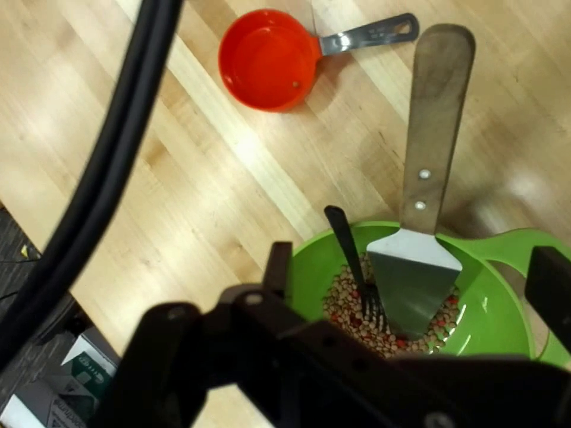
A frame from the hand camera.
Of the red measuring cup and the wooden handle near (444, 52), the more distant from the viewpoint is the red measuring cup.
